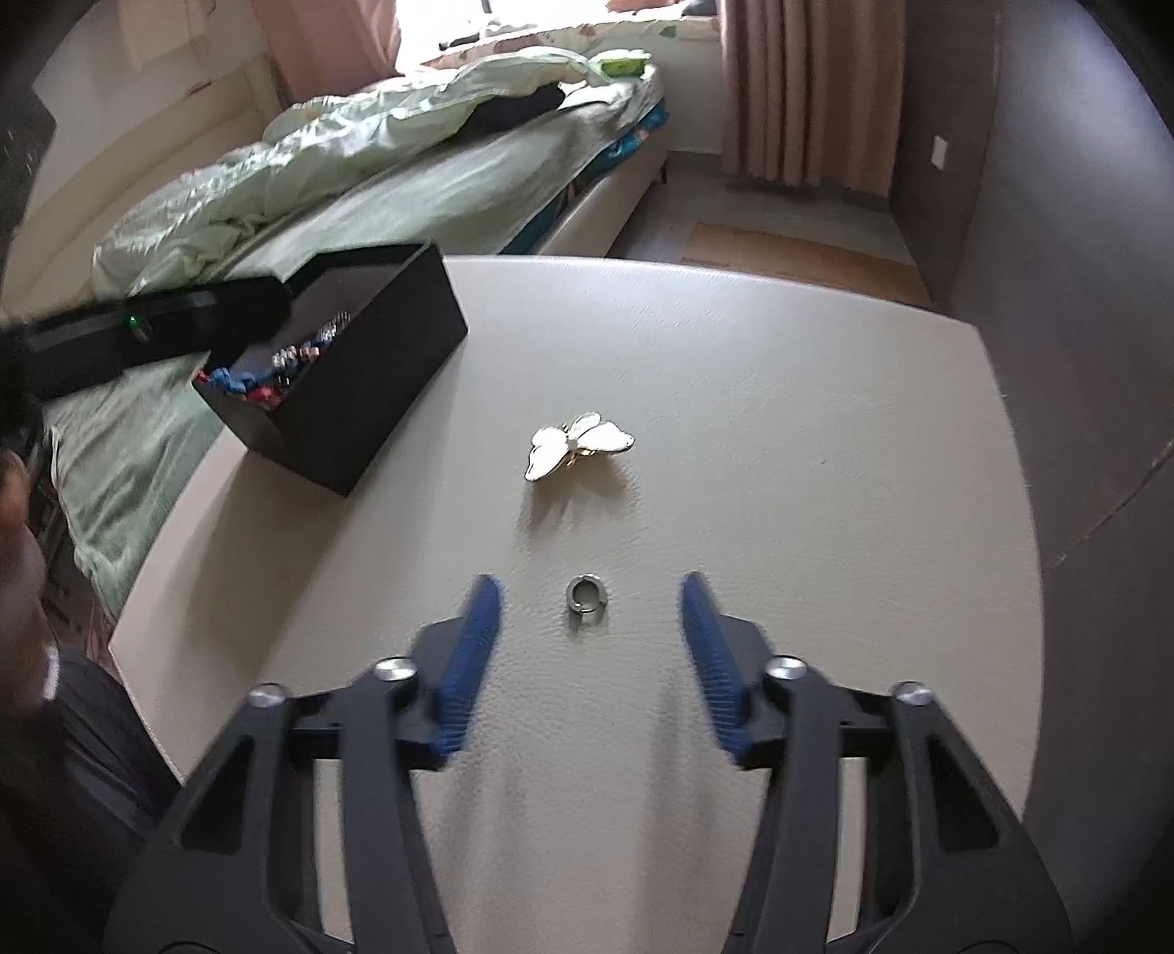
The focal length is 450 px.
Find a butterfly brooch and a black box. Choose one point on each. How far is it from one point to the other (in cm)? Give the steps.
Butterfly brooch: at (588, 435), depth: about 17.7 cm
Black box: at (336, 415), depth: about 16.4 cm
Offset across the image: about 10.4 cm
Depth offset = 17.7 - 16.4 = 1.3 cm
Straight-line distance = sqrt(offset across the image^2 + depth offset^2) = sqrt(10.4^2 + 1.3^2) = 10.5 cm
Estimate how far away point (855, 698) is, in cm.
6.5
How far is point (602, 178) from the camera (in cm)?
78.9
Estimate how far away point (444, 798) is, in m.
0.107
